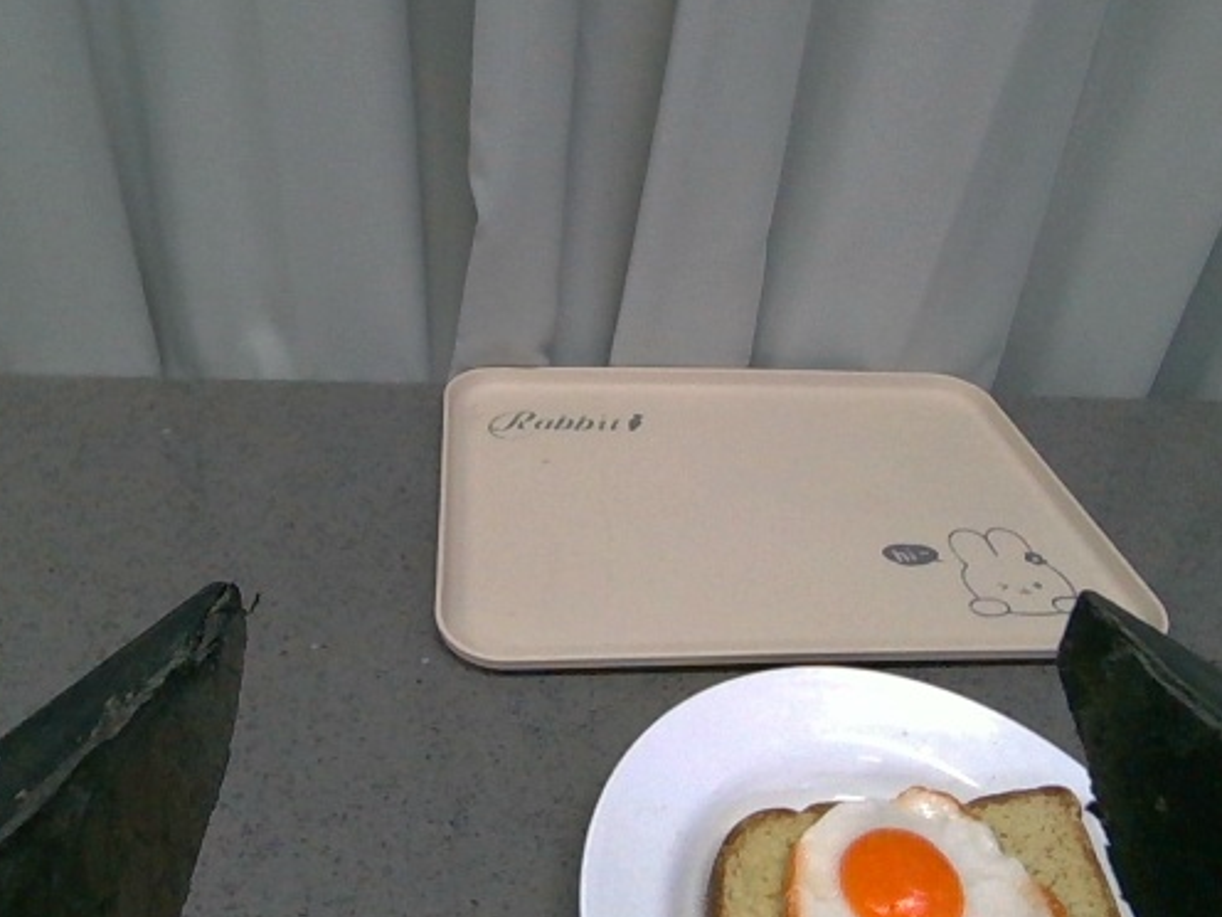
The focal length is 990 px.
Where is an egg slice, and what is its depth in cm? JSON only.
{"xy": [907, 903], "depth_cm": 31.7}
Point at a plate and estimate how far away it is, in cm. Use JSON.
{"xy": [804, 733], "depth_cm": 41.2}
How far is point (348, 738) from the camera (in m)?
0.421
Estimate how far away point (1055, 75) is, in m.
0.601
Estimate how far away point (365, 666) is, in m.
0.456
